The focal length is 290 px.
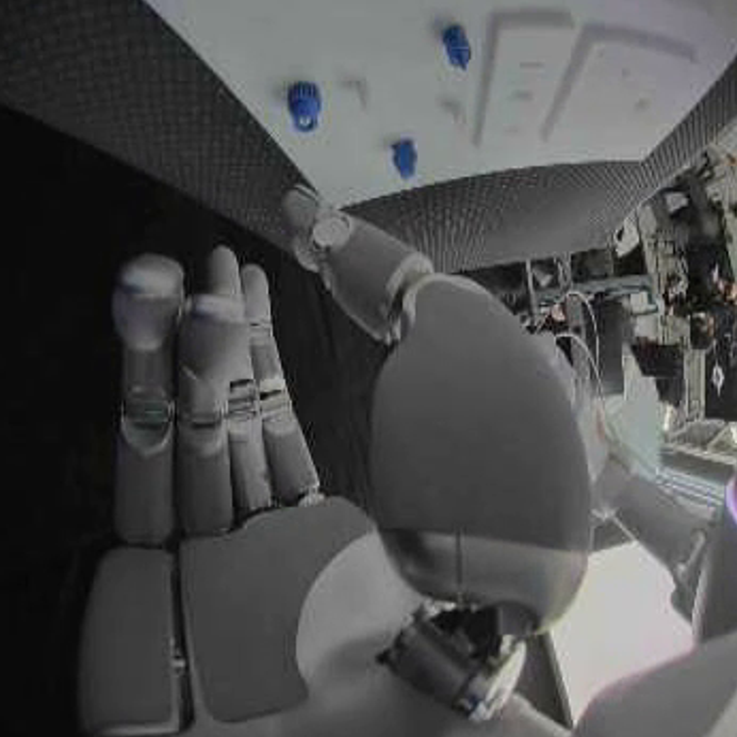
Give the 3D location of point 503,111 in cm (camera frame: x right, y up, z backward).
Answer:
(10.9, 15.1, -17.2)

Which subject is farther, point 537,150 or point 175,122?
point 537,150

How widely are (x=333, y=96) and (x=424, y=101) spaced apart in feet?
0.219

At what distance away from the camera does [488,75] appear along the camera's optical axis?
0.464 feet

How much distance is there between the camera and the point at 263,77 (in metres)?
0.128

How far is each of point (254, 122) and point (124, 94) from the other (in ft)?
0.311

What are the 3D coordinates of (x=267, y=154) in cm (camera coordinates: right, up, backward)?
(-8.2, 14.6, -20.4)

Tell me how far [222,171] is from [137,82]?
0.372 ft

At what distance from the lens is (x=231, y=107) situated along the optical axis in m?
0.146

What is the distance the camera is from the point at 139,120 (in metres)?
0.123

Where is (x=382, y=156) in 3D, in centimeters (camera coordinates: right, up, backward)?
(1.7, 15.3, -23.2)

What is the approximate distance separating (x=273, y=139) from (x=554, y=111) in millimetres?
230

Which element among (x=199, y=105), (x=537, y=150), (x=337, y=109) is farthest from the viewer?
(x=537, y=150)

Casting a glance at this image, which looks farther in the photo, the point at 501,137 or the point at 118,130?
the point at 501,137

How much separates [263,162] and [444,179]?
0.189 meters

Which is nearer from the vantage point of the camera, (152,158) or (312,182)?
(152,158)

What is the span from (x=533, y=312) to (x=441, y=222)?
38.99 inches

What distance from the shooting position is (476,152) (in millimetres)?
233

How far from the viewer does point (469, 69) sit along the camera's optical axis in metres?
0.141

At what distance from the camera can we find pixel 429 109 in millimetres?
178

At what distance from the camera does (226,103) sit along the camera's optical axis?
14.1cm

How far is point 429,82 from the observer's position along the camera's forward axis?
152 mm

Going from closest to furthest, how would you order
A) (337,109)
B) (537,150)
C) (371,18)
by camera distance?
(371,18)
(337,109)
(537,150)
